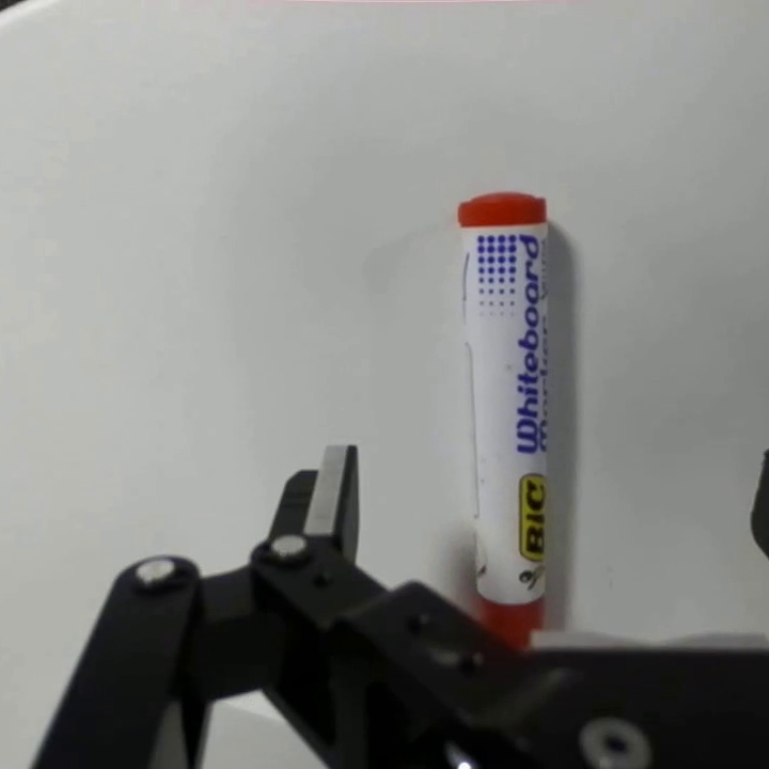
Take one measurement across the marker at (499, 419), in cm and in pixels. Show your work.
True size: about 1.7 cm
Endpoints: (472, 421), (547, 418)
Size in the image = sqrt((547 - 472)^2 + (421 - 418)^2) = 75 px
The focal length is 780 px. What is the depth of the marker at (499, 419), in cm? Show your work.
Depth = focal length * true size / size in the image = 780 * 1.7 / 75 = 17.7 cm
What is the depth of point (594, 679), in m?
0.09
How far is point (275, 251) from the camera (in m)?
0.20
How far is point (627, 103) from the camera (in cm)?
18.3
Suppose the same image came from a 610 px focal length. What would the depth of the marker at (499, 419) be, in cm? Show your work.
Depth = focal length * true size / size in the image = 610 * 1.7 / 75 = 13.8 cm
